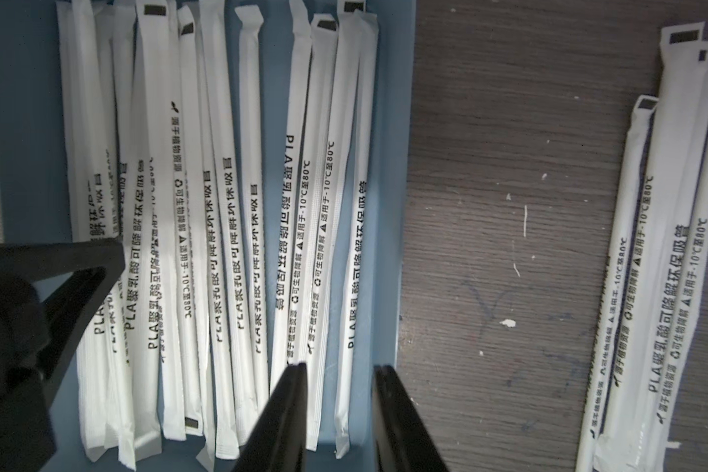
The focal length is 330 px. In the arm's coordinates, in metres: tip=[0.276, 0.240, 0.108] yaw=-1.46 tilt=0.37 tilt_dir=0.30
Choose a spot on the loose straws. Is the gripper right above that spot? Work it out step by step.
Loose straws: pixel (670, 251)
Spot straight below the gripper: (363, 270)
Offset right in the image ~ 0.167 m
Offset up in the image ~ 0.014 m
Image right, in the arm's axes = (cos(yaw), sin(yaw)) = (cos(-1.46), sin(-1.46)) = (0.111, -0.994)
Image up, in the arm's axes = (-sin(yaw), cos(yaw)) = (0.994, 0.111)
Move = offset right * image right + offset up * image up = 0.167 * (0.111, -0.994) + 0.014 * (0.994, 0.111) = (0.032, -0.164) m
Goal = tip + move = (0.276, 0.240) + (0.032, -0.164) = (0.308, 0.076) m
Length of the move = sqrt(0.032**2 + (-0.164)**2) = 0.167 m
Lined up (within 0.02 m)? 0.167 >= 0.02, so no
